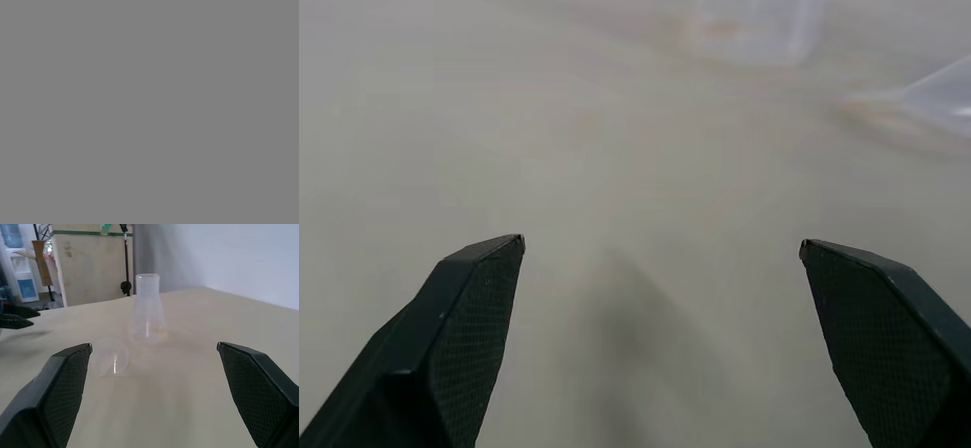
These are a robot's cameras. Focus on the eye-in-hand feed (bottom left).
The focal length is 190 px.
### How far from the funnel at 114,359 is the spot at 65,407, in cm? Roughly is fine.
24 centimetres

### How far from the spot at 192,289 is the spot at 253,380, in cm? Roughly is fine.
78 centimetres

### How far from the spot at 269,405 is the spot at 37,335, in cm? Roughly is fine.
43 centimetres

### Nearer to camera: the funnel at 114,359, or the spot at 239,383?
the spot at 239,383

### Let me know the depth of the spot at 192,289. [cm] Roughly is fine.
80 centimetres

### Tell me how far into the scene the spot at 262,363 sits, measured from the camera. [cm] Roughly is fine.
7 centimetres

